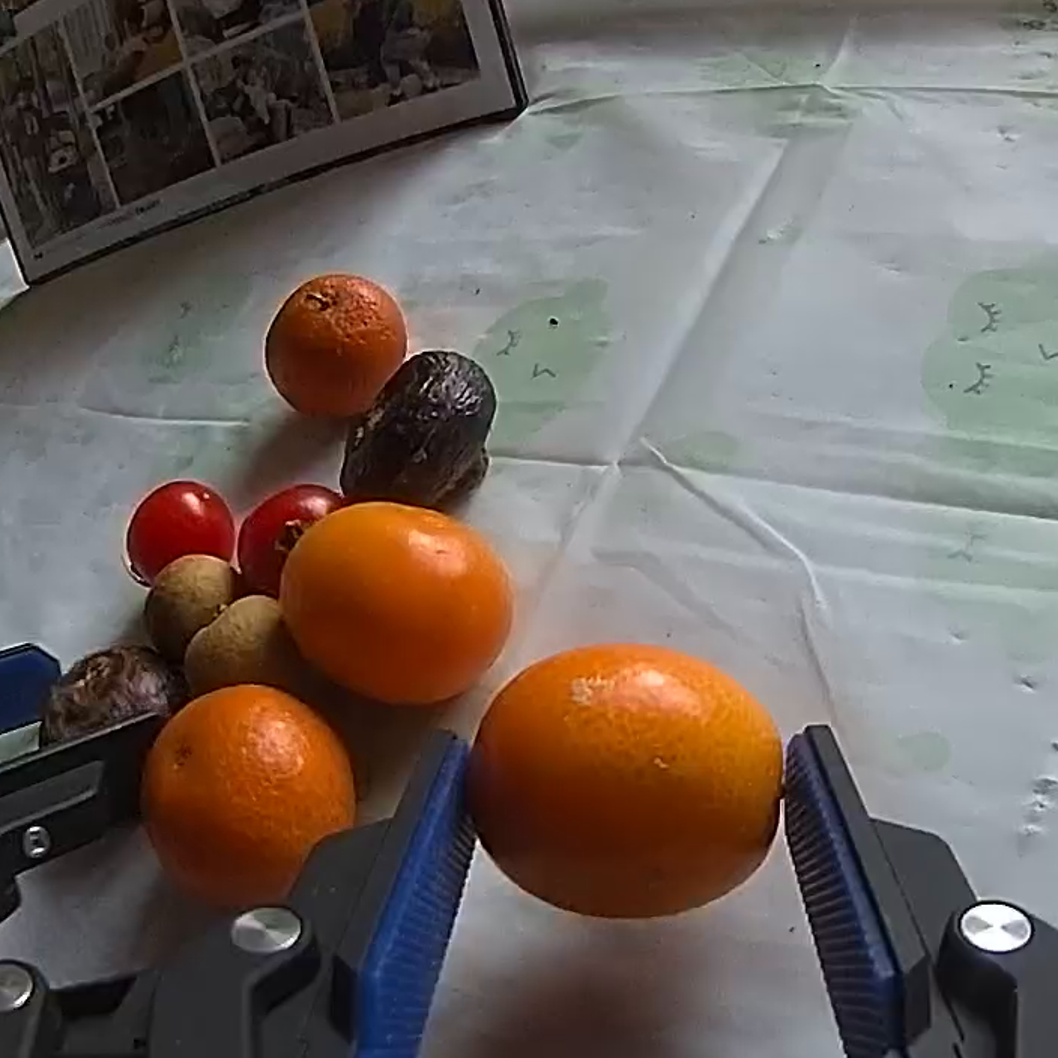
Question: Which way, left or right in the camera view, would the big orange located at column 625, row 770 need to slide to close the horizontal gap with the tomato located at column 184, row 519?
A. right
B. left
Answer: B

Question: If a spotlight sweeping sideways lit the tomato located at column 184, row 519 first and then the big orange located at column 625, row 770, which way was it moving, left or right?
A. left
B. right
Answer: B

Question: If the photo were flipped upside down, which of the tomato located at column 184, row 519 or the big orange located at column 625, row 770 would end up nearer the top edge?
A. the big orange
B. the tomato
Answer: A

